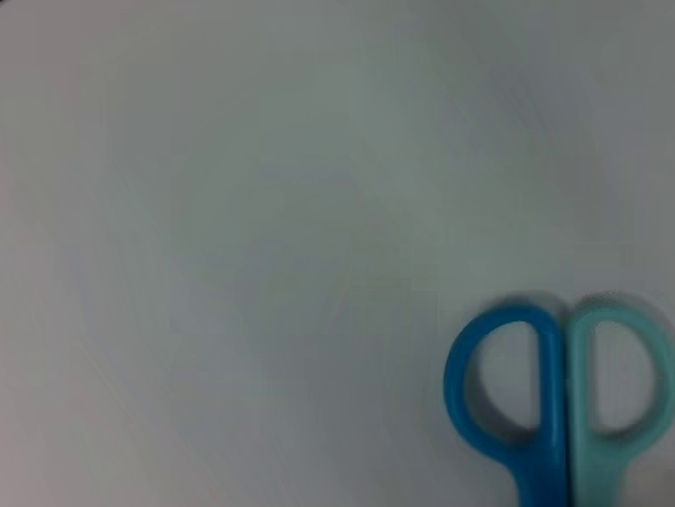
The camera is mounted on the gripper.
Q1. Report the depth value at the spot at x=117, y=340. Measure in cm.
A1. 19.1 cm

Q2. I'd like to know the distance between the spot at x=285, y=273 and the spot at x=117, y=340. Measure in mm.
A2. 40 mm

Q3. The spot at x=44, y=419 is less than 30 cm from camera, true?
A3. yes

